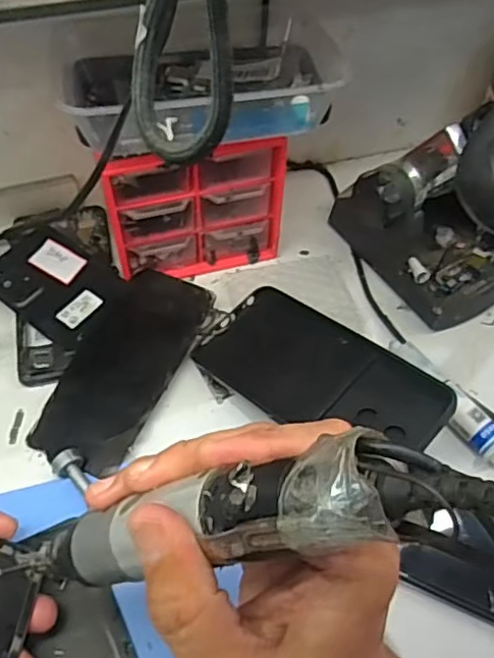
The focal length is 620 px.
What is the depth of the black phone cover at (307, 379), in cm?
40.8
